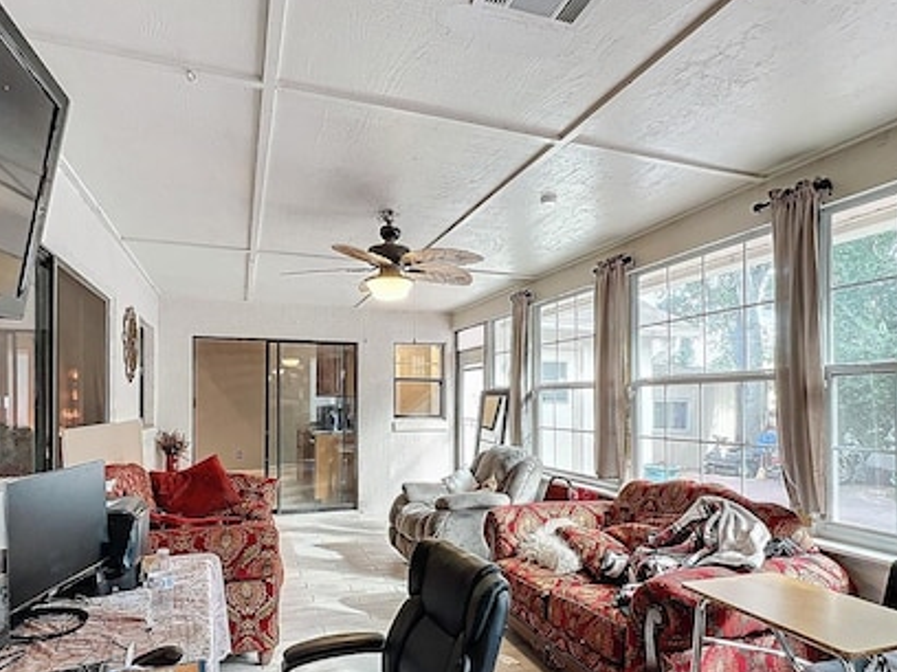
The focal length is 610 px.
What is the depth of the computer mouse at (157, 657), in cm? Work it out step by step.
Endpoints: (132, 659), (184, 653)
Actual size: about 12.3 cm
Apparent size = sqrt((184 - 132)^2 + (659 - 653)^2) = 52 px
Depth = focal length * actual size / apparent size = 610 * 12.3 / 52 = 144.3 cm
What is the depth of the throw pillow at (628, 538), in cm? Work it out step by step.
Endpoints: (604, 529), (658, 529)
Actual size: about 31.4 cm
Apparent size = 658 - 604 = 54 px
Depth = focal length * actual size / apparent size = 610 * 31.4 / 54 = 354.7 cm
